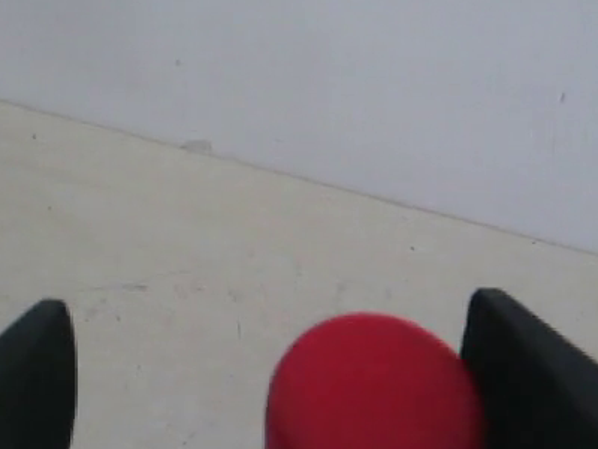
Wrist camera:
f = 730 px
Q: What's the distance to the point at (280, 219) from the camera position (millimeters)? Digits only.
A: 475
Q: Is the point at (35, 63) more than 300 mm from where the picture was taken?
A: yes
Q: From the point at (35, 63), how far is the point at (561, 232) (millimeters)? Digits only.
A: 369
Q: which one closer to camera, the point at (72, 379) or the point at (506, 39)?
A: point at (72, 379)
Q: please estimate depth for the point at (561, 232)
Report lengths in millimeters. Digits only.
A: 462
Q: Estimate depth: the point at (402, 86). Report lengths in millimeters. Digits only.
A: 429
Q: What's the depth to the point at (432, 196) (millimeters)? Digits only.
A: 476
